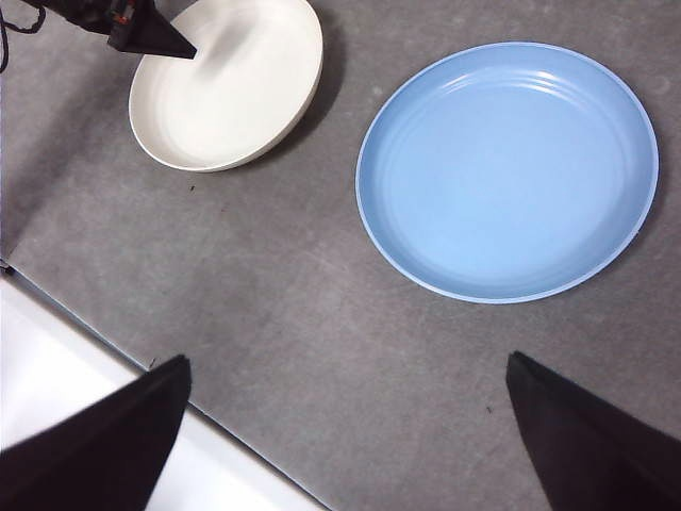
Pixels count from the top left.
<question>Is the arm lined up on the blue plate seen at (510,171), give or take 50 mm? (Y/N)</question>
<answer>N.</answer>
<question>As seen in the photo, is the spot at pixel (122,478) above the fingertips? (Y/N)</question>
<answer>N.</answer>
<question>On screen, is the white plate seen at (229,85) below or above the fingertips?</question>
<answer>Above.</answer>
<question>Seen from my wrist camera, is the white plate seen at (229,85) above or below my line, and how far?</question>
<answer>Up by 56 mm.</answer>
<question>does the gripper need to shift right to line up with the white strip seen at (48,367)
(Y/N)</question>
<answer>N.</answer>
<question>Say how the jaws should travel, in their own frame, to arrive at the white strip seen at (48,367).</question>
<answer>Left by 265 mm, down by 175 mm, forward by 256 mm.</answer>
